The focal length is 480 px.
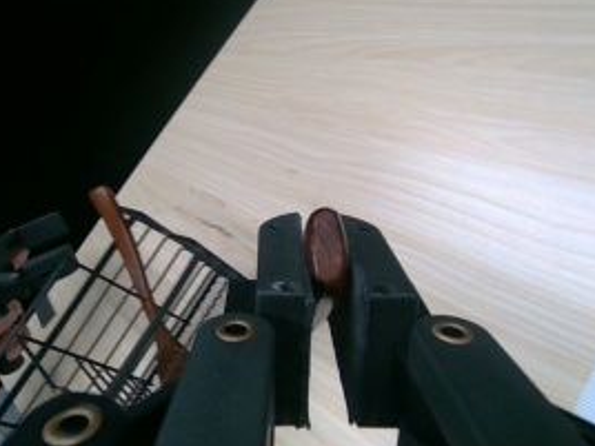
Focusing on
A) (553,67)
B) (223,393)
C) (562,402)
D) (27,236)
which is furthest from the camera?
(27,236)

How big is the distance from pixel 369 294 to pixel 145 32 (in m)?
1.093

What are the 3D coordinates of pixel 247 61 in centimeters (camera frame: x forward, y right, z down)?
(58.1, -6.1, -19.7)

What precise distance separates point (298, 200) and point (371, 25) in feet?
0.693

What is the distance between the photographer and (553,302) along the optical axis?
30.0 cm

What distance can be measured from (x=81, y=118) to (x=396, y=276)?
104.2 centimetres

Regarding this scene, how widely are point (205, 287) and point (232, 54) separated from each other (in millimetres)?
320

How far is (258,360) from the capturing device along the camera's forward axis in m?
0.065

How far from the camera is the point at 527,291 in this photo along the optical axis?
0.310m

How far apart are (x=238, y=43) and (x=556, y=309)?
1.579 feet

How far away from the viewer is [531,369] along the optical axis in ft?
0.947

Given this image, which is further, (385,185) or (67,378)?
(67,378)

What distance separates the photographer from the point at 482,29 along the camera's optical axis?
0.429 m

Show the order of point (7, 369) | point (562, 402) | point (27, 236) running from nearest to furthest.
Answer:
point (562, 402) < point (7, 369) < point (27, 236)

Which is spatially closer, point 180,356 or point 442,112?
point 180,356

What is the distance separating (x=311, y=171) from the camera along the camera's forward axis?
44.3 cm

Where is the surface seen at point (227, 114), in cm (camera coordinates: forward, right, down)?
(54.8, -8.1, -12.5)

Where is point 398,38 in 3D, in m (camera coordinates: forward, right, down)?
(0.474, 0.097, -0.180)

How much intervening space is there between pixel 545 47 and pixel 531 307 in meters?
0.215

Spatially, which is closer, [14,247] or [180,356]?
[180,356]

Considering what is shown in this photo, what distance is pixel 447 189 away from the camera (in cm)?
37.0

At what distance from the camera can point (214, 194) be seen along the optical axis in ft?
1.621

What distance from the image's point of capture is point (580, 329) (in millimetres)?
287
